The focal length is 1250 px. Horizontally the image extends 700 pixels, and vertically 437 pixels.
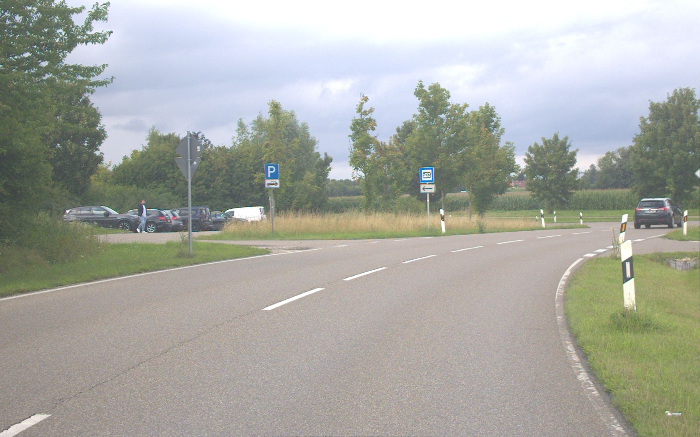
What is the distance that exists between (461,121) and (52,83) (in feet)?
126

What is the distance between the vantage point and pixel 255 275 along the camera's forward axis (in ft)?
75.5

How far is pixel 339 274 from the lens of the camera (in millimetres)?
23649

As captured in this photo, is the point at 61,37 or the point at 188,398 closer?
the point at 188,398

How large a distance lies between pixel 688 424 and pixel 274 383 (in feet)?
11.4

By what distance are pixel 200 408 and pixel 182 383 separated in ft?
3.92

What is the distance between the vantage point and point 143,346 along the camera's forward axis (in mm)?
12211

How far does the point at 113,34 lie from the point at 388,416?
743 inches

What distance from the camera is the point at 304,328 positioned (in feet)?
47.1

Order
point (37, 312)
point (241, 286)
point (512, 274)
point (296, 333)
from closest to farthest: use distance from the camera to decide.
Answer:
point (296, 333)
point (37, 312)
point (241, 286)
point (512, 274)

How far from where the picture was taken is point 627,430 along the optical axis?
27.8ft

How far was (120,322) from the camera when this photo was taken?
1453cm

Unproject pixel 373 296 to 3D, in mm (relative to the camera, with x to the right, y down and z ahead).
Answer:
(386, 1233, 18870)

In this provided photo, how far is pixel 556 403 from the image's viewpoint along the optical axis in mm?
9415

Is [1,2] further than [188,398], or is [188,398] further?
[1,2]

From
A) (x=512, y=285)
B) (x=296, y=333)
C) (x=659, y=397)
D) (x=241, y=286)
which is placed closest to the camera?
(x=659, y=397)

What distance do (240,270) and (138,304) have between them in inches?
293

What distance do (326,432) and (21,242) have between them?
73.6 ft

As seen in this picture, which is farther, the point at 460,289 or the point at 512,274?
the point at 512,274

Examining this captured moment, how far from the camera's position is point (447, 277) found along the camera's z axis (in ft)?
76.7

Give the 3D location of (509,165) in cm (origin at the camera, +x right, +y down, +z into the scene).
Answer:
(998, -300, 7713)

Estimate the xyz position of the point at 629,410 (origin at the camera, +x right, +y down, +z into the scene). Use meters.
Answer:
(2.03, 1.41, 8.98)

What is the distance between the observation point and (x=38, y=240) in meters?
30.0
